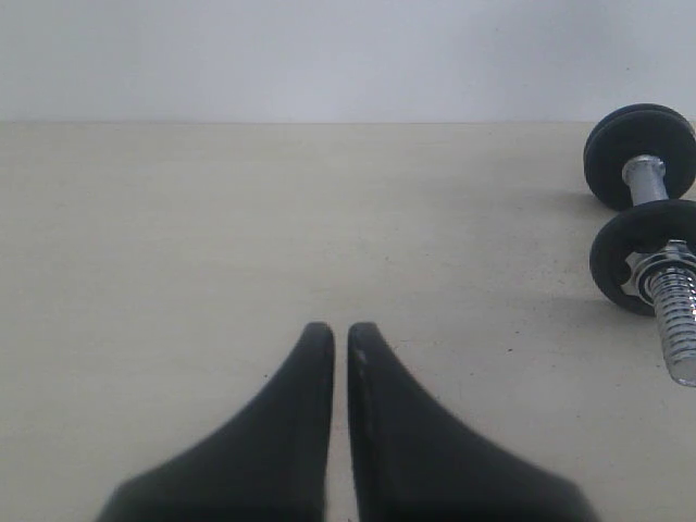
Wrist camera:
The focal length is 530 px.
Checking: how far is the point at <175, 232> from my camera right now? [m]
about 0.466 metres
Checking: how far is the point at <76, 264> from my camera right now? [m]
about 0.430 metres
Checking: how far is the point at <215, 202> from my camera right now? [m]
about 0.507 metres
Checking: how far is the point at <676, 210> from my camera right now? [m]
about 0.329 metres
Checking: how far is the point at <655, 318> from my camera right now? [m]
about 0.373 metres
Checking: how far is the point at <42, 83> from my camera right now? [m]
about 0.645 metres
